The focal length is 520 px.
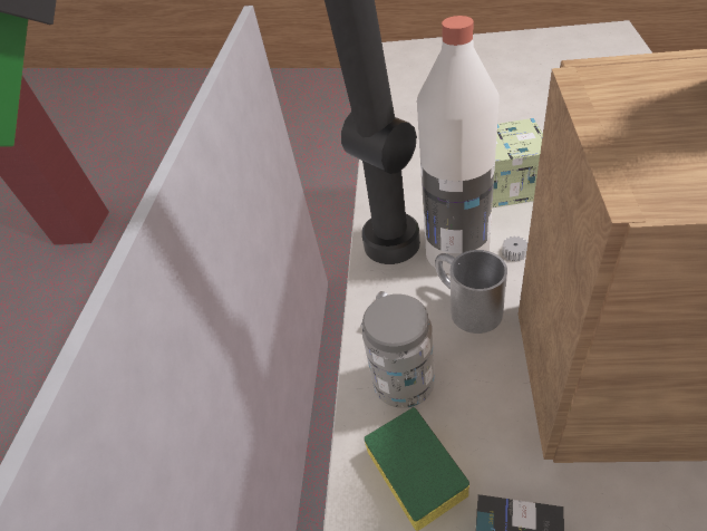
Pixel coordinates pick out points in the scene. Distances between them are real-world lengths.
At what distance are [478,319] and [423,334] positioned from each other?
0.452 ft

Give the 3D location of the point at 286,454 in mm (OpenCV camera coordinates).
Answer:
(-160, 453, 1253)

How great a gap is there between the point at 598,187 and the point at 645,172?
33mm

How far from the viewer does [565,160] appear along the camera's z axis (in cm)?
37.9

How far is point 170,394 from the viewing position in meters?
0.738

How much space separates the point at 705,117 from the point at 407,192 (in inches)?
20.27

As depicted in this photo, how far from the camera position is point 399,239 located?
27.89 inches

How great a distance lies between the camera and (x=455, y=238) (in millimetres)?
649

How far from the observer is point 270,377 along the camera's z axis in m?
1.172

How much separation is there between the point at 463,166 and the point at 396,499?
0.352m

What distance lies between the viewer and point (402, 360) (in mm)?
499

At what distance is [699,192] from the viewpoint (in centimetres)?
29.2

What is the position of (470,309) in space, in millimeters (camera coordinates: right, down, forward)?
(135, 51, 596)

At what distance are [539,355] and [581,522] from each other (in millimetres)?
156

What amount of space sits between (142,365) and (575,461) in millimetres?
521

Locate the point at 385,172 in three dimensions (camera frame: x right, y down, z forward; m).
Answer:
(0.039, -0.112, 0.632)

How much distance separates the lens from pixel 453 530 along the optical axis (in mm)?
475

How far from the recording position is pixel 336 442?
1.820ft
